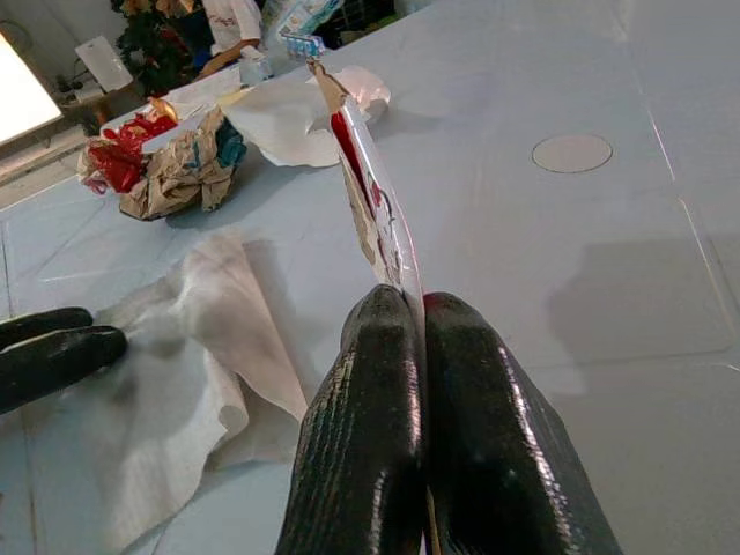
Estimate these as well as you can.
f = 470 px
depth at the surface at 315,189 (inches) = 13
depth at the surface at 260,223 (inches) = 13
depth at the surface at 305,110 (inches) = 14
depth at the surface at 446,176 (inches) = 12
